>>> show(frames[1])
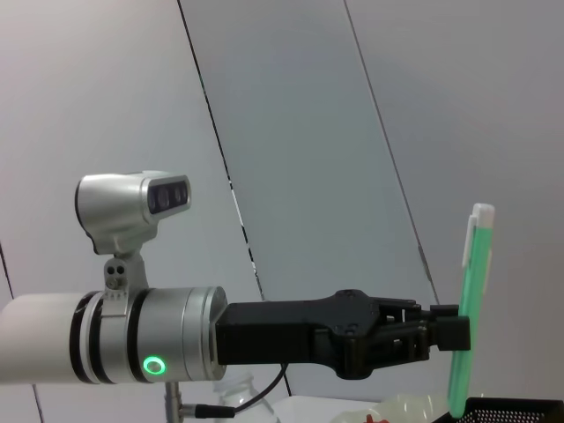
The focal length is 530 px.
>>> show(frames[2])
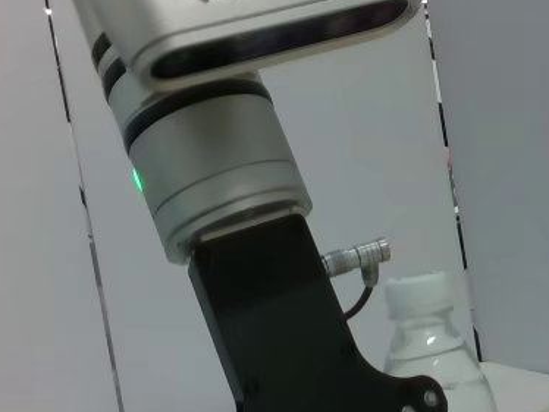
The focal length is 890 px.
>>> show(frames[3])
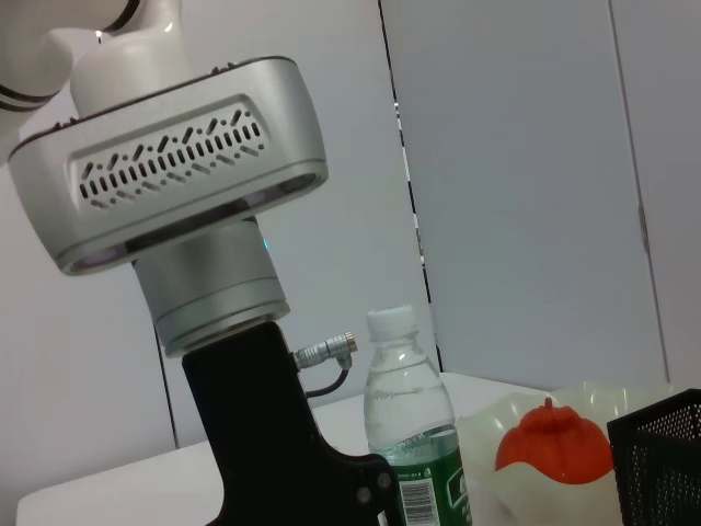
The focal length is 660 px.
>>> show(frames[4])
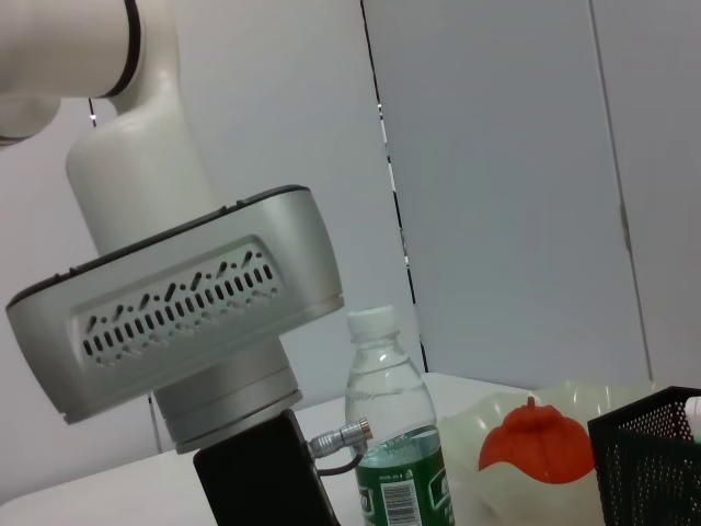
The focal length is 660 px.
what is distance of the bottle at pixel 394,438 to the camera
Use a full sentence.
The distance from the camera to the bottle at pixel 394,438 is 36.7 cm.

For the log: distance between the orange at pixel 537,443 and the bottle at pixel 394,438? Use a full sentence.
The orange at pixel 537,443 and the bottle at pixel 394,438 sit about 17.3 cm from each other.

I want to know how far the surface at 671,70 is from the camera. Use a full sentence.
The camera's distance to the surface at 671,70 comes out to 58.3 cm.

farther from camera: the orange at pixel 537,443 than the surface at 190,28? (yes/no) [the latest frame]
No

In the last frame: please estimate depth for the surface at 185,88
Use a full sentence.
The surface at 185,88 lies at roughly 89.0 cm from the camera.

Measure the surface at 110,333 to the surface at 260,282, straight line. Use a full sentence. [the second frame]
The distance of the surface at 110,333 from the surface at 260,282 is about 65.4 cm.

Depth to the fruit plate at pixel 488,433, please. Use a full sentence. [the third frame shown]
The camera's distance to the fruit plate at pixel 488,433 comes out to 57.3 cm.

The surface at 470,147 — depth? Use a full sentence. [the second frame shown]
The surface at 470,147 is at a depth of 96.3 cm.

